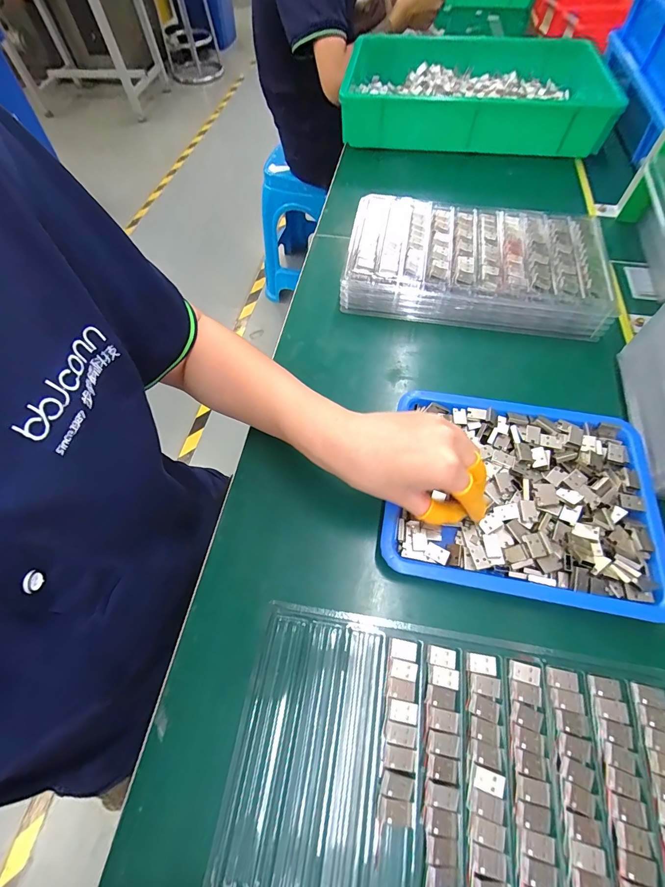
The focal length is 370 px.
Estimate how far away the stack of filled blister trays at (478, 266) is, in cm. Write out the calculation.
Endpoints: (347, 254), (612, 283)
Physical span ≈ 32.8 cm
Span in pixels = √((612 - 347)² + (283 - 254)²) = 267 px
Distance from the camera = focal length × physical span / span in pixels = 370 × 32.8 / 267 = 45.5 cm
